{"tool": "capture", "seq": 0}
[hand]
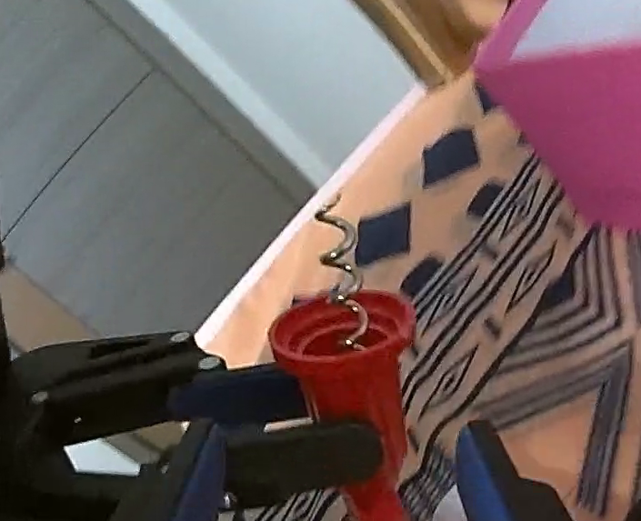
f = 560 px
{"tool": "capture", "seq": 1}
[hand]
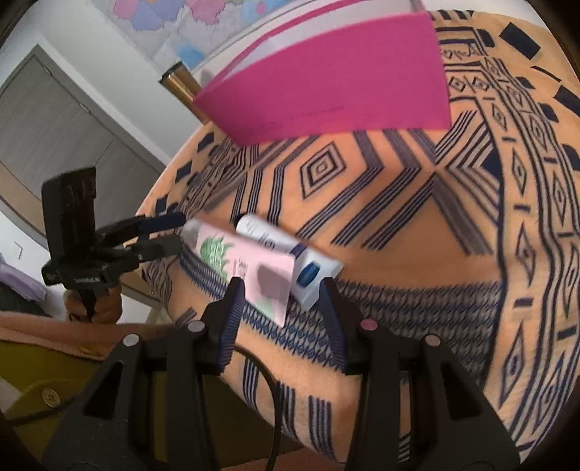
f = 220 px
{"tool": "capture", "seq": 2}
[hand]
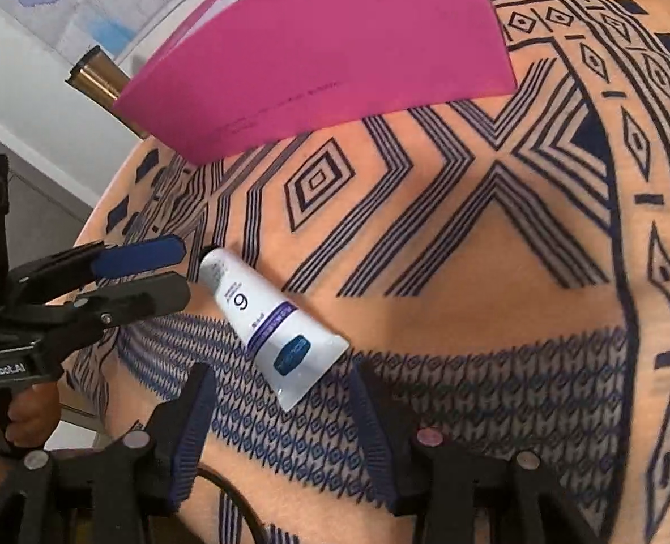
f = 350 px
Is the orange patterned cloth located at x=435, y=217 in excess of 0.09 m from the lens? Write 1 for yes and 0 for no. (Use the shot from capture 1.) 1
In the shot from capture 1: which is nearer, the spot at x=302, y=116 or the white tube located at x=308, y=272 The spot at x=302, y=116 and the white tube located at x=308, y=272 differ in depth, and the closer of them is the white tube located at x=308, y=272.
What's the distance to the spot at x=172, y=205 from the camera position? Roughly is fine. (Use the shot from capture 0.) The spot at x=172, y=205 lies at roughly 1.4 m from the camera.
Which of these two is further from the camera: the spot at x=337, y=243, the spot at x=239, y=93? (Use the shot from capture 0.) Comparing the spot at x=337, y=243 with the spot at x=239, y=93, the object at greater depth is the spot at x=239, y=93.
